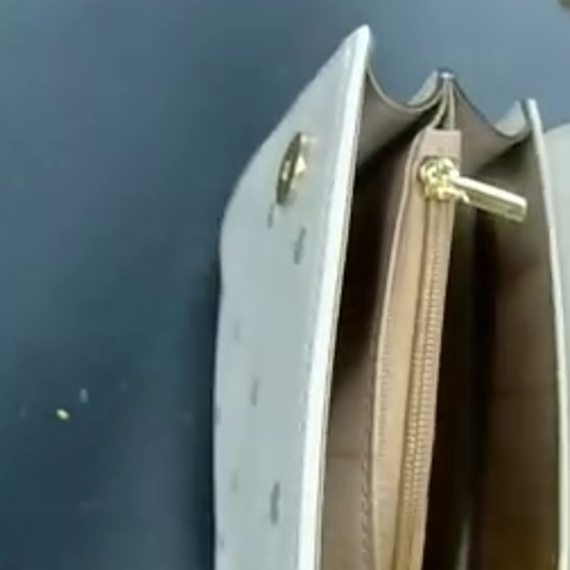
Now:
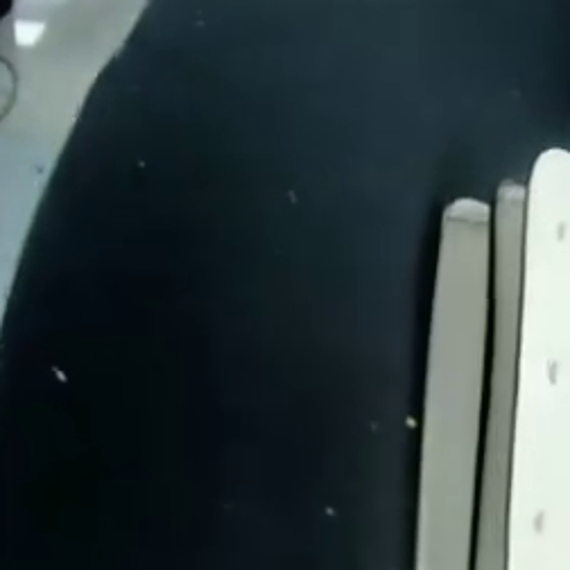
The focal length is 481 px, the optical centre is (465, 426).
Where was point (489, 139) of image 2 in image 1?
[228, 120]
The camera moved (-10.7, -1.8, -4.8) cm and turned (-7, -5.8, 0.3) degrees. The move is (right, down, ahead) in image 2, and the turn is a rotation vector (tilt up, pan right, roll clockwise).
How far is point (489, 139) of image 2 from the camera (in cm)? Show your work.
In image 1: (228, 120)
Lens distortion: too large to triangulate
Depth by eye ≈ 21.0 cm
